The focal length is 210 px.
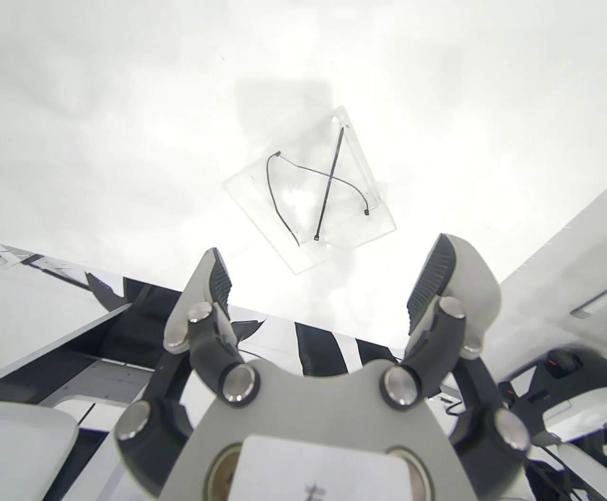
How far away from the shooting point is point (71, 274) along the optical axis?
3.577 ft

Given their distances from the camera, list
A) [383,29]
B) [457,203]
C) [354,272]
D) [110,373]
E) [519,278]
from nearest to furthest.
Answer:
[383,29], [457,203], [354,272], [110,373], [519,278]

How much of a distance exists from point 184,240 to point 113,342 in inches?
22.85

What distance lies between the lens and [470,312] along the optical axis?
0.07 m

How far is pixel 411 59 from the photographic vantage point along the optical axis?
0.14m

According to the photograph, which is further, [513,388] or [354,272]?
[513,388]

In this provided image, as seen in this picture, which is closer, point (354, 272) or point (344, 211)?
point (344, 211)

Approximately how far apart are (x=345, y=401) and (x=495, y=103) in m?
0.21

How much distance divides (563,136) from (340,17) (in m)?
0.19

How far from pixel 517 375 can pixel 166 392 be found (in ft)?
8.12

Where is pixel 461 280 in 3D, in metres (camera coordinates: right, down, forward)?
(0.053, 0.017, 0.079)

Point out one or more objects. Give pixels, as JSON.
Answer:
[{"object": "bent zip tie", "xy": [271, 190]}, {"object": "straight zip tie", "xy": [336, 155]}, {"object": "clear tray", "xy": [252, 190]}]

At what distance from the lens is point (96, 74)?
0.15 m

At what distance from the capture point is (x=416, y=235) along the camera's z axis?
0.21m

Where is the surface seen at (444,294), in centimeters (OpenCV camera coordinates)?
(4.5, 2.2, 7.7)

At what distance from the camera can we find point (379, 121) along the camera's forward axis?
163mm

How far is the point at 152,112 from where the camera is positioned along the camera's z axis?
159 millimetres

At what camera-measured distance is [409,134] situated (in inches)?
6.58
